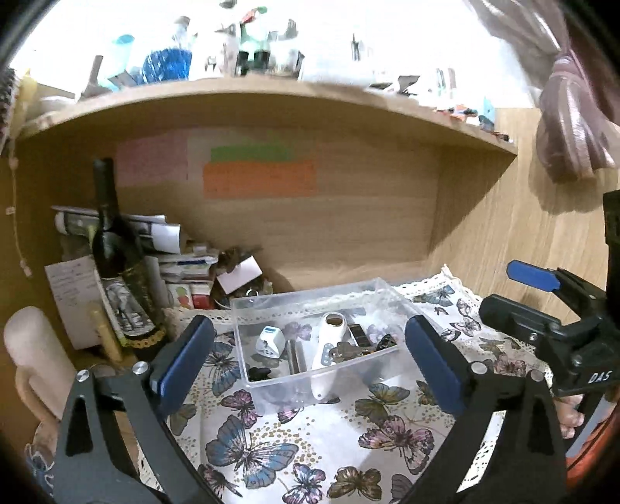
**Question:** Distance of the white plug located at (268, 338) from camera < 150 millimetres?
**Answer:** nope

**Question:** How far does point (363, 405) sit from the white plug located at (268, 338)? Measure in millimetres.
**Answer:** Approximately 154 millimetres.

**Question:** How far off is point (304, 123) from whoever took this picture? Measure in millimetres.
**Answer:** Around 347 millimetres.

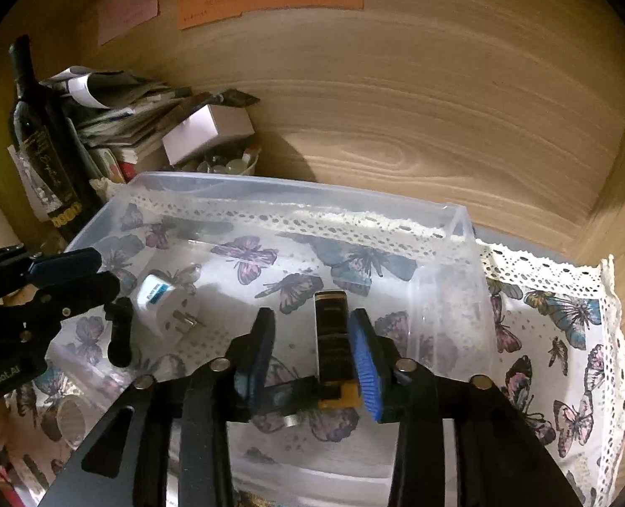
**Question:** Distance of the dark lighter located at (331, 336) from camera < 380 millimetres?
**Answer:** yep

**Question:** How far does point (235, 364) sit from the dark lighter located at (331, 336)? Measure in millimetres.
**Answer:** Approximately 84 millimetres.

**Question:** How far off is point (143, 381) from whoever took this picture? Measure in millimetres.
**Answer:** Around 63 millimetres.

